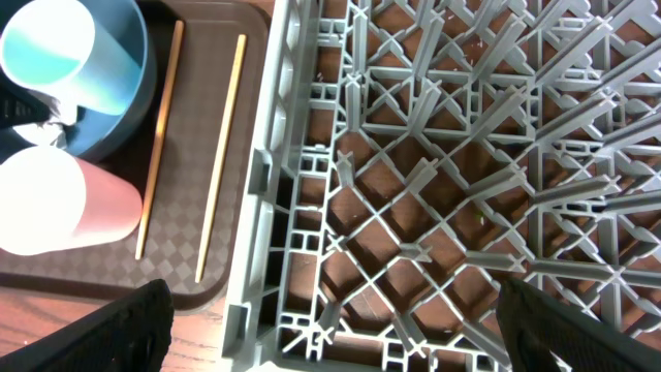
What's nearer the fingertips, the light-blue cup located at (65, 60) or the pink cup located at (69, 205)? Use a full sentence. Given the light-blue cup located at (65, 60) and the pink cup located at (69, 205), the closer one to the gripper is the pink cup.
